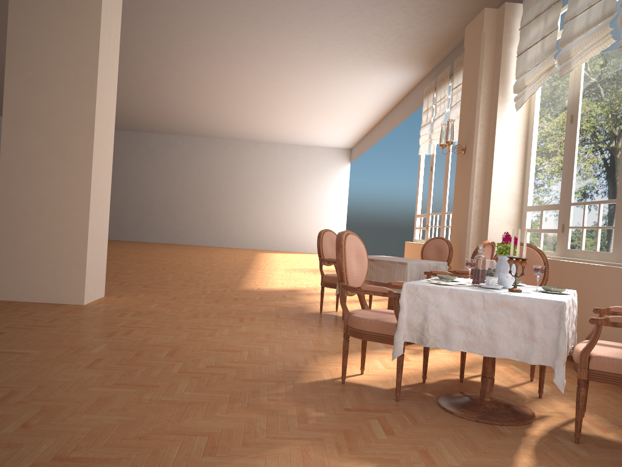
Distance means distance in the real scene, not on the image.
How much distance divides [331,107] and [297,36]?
499cm

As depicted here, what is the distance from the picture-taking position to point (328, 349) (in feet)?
13.7

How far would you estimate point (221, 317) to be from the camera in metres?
5.24

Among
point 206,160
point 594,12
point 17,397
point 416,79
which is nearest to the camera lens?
point 17,397

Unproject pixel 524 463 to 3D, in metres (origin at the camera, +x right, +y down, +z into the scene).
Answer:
(0.90, 0.94, 2.28)

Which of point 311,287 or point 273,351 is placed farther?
point 311,287

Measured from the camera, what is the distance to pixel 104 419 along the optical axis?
244 centimetres

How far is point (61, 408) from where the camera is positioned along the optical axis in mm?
2534

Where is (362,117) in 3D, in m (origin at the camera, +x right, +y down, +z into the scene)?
(1.40, -3.30, 14.56)

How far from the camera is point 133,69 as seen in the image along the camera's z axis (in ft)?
37.3

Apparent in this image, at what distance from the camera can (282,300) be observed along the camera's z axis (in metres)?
6.80

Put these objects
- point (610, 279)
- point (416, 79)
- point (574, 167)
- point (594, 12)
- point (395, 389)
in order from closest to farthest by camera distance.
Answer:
1. point (395, 389)
2. point (610, 279)
3. point (594, 12)
4. point (574, 167)
5. point (416, 79)

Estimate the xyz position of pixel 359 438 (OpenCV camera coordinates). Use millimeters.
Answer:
(221, 893, 2430)

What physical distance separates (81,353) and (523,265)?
2788 millimetres

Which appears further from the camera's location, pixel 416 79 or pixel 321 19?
pixel 416 79

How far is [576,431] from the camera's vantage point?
8.35ft

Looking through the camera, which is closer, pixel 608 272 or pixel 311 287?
pixel 608 272

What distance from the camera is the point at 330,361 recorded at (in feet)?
12.5

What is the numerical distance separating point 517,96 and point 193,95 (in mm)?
9452

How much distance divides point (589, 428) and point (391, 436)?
3.64 ft

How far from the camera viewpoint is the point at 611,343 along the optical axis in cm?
285

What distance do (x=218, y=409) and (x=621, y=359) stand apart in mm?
1914

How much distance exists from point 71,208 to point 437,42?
6094mm
